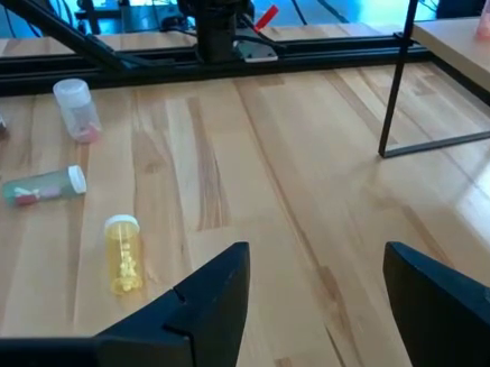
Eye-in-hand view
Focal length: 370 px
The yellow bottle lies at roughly 12 in from the camera.
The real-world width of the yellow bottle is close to 1 in.
